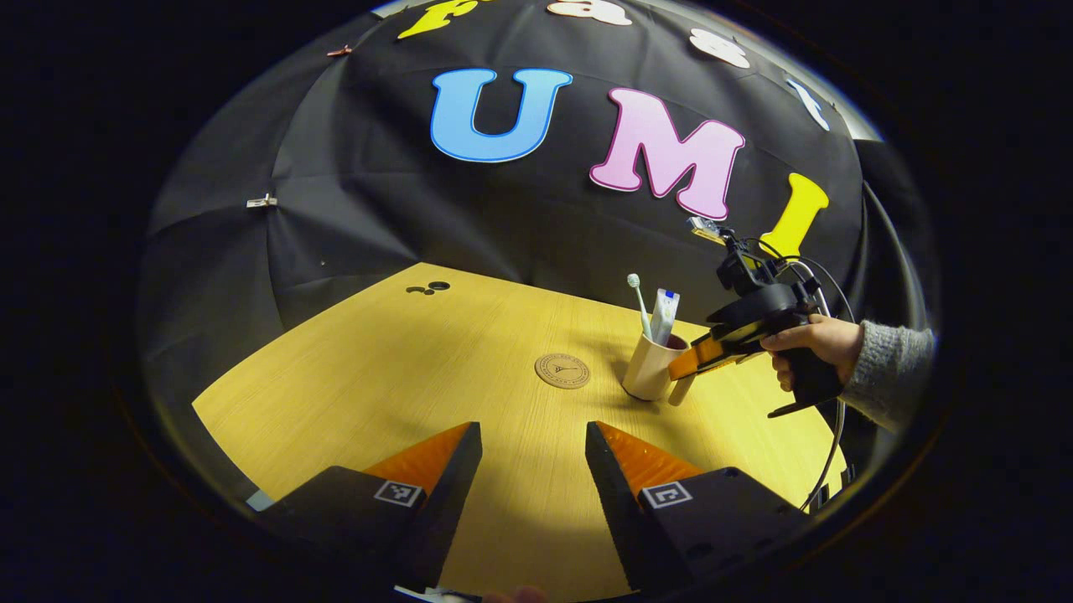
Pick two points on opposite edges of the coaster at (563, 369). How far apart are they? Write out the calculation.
True span ~ 8.8 cm
Edge pixels: (534, 365), (589, 376)
Span in pixels = sqrt((589 - 534)**2 + (376 - 365)**2) = 56 px
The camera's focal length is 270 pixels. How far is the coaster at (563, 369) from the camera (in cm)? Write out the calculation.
Depth = focal length * true span / span in pixels = 270 * 8.8 / 56 = 42.4 cm
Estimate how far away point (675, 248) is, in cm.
59.0
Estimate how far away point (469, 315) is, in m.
0.514
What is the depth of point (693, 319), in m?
0.686
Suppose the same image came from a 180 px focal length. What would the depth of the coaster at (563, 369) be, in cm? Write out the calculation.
Depth = focal length * true span / span in pixels = 180 * 8.8 / 56 = 28.3 cm
